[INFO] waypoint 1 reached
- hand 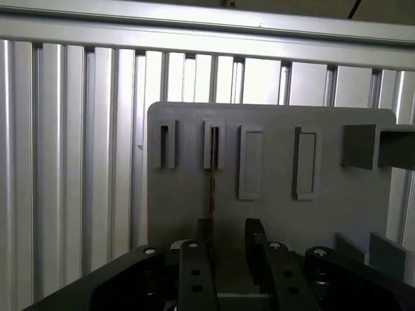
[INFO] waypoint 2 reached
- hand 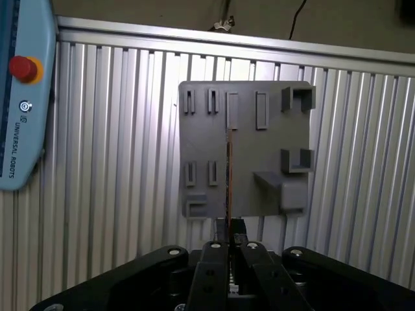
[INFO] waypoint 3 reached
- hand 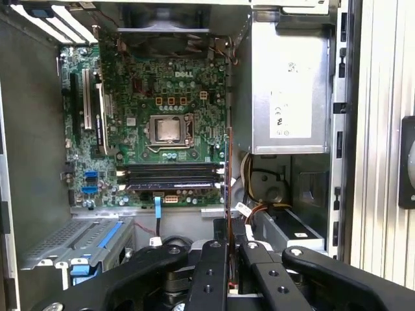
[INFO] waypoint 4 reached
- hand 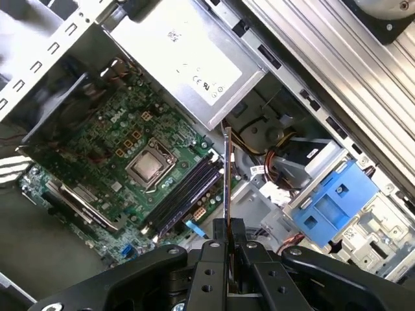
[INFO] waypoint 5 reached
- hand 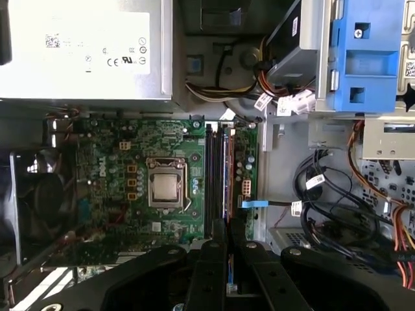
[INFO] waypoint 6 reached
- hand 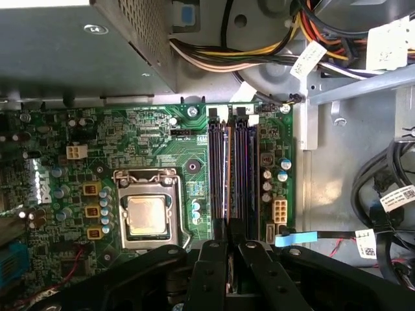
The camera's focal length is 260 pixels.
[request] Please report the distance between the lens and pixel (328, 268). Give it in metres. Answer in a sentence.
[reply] The estimated depth of pixel (328, 268) from the camera is 0.095 metres.
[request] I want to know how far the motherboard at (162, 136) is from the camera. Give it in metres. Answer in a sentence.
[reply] Looking through the camera, the motherboard at (162, 136) is about 0.202 metres away.
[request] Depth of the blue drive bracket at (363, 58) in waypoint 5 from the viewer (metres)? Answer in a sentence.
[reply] The camera is separated from the blue drive bracket at (363, 58) in waypoint 5 by 0.179 metres.
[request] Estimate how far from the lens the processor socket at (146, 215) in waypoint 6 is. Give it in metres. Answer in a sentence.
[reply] The range from the camera to the processor socket at (146, 215) in waypoint 6 is 0.205 metres.
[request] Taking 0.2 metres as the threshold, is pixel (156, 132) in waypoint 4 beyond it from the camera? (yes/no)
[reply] yes
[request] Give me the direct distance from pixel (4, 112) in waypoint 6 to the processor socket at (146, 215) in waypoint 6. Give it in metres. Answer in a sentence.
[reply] Pixel (4, 112) in waypoint 6 and the processor socket at (146, 215) in waypoint 6 are 0.136 metres apart.
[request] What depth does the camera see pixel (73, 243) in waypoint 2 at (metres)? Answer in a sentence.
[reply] Judging by eye, pixel (73, 243) in waypoint 2 is 0.412 metres from the camera.
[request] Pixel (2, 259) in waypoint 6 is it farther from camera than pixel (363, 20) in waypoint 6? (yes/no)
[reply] yes
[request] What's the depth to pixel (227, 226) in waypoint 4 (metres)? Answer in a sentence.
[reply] The camera's distance to pixel (227, 226) in waypoint 4 comes out to 0.154 metres.
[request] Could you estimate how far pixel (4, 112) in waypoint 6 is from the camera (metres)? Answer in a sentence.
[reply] From the lens, pixel (4, 112) in waypoint 6 is about 0.198 metres away.
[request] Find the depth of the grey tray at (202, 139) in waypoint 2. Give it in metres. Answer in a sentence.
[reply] From where the picture was taken, the grey tray at (202, 139) in waypoint 2 is about 0.401 metres away.
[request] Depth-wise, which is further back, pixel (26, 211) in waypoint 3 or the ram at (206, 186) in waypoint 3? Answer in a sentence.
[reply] Given pixel (26, 211) in waypoint 3 and the ram at (206, 186) in waypoint 3, the farther one from the lens is the ram at (206, 186) in waypoint 3.
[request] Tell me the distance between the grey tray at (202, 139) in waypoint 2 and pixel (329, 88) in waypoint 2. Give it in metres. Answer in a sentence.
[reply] Measured in 3D, the distance from the grey tray at (202, 139) in waypoint 2 to pixel (329, 88) in waypoint 2 is 0.222 metres.
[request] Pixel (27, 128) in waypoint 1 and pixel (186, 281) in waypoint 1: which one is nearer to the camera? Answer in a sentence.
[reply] Comparing pixel (27, 128) in waypoint 1 and pixel (186, 281) in waypoint 1, the smaller distance from the camera belongs to pixel (186, 281) in waypoint 1.
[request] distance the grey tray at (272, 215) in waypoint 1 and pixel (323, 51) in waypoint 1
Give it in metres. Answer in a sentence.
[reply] The distance of the grey tray at (272, 215) in waypoint 1 from pixel (323, 51) in waypoint 1 is about 0.142 metres.
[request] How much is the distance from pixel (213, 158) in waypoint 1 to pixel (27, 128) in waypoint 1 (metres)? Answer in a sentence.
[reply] Measured point to point, pixel (213, 158) in waypoint 1 and pixel (27, 128) in waypoint 1 are 0.151 metres apart.
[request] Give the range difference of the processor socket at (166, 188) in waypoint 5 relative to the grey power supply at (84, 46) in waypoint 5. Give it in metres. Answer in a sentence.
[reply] The front-to-back separation from the grey power supply at (84, 46) in waypoint 5 back to the processor socket at (166, 188) in waypoint 5 is 0.152 metres.
